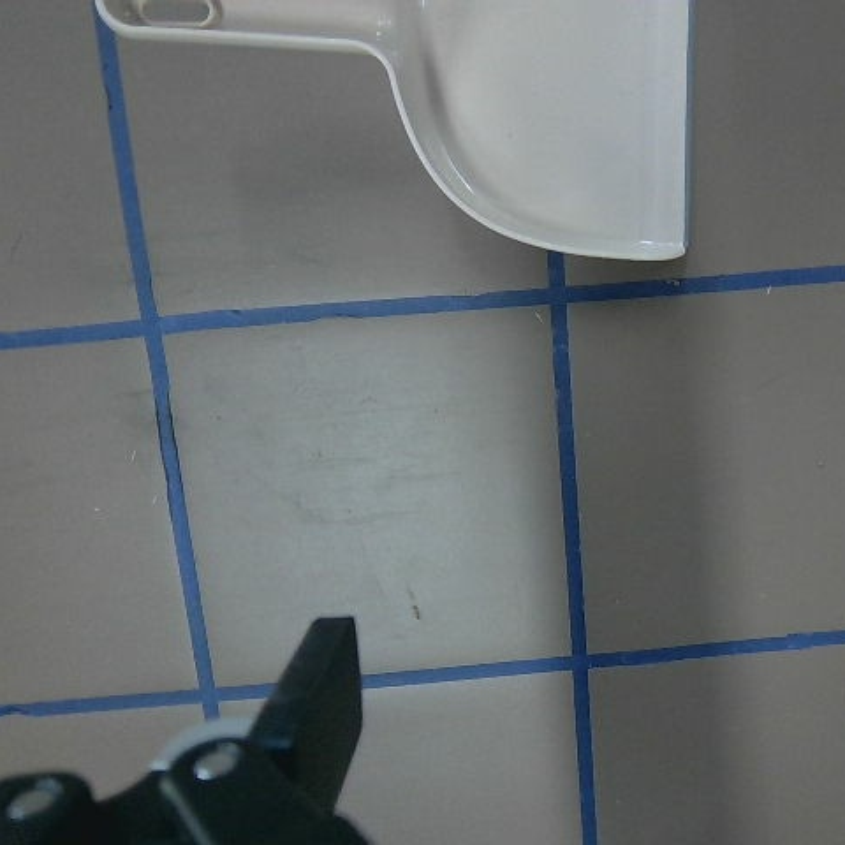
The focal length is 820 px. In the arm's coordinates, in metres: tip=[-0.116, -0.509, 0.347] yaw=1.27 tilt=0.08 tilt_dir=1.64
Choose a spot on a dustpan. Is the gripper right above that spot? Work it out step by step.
Dustpan: at (544, 106)
Where the gripper would land: (537, 384)
Error right in the image ≈ 0.007 m
Error up in the image ≈ 0.158 m
Image right, in the arm's axes = (cos(yaw), sin(yaw)) = (cos(1.27), sin(1.27)) = (0.296, 0.955)
Image up, in the arm's axes = (-sin(yaw), cos(yaw)) = (-0.955, 0.296)
Move = error right × image right + error up × image up = 0.007 × (0.296, 0.955) + 0.158 × (-0.955, 0.296) = (-0.149, 0.053) m
New position = tip + move = (-0.116, -0.509) + (-0.149, 0.053) = (-0.265, -0.456) m
Length of the move = √((-0.149)² + 0.053²) = 0.158 m
Lined up (within 0.02 m)? 0.158 ≥ 0.02, so no
